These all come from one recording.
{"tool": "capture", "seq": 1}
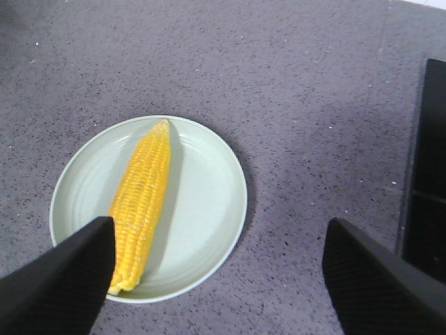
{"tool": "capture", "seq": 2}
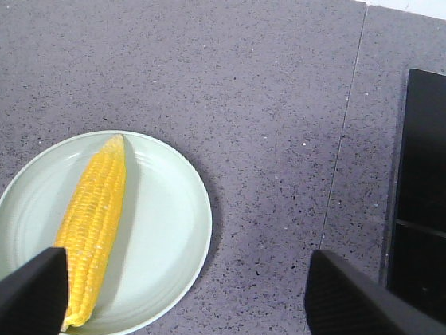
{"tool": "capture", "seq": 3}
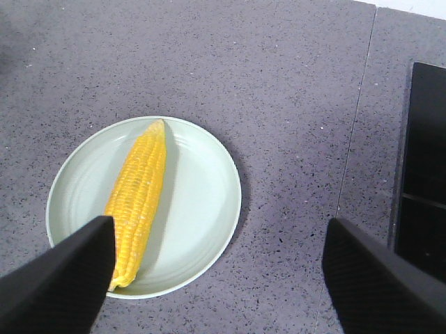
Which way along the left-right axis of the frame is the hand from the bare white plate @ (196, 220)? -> Right.
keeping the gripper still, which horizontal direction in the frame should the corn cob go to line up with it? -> Right.
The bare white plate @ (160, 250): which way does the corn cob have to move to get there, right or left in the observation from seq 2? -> Right.
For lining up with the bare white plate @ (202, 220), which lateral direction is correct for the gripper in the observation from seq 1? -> Left.
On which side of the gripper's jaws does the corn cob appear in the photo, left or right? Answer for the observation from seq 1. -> Left.
